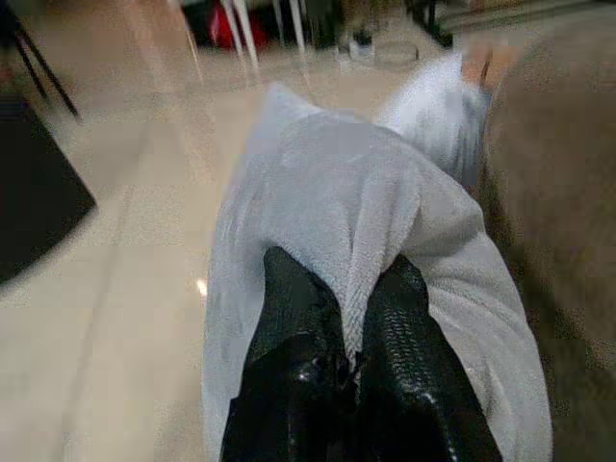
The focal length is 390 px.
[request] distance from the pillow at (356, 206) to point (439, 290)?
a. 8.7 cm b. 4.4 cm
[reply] b
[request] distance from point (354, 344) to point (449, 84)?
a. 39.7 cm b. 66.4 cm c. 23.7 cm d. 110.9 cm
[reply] a
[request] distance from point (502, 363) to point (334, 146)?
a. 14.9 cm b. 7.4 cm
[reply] b
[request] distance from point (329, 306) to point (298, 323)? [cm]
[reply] 0.6 cm
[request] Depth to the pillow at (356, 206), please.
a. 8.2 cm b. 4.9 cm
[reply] a
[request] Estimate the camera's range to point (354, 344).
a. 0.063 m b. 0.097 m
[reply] a
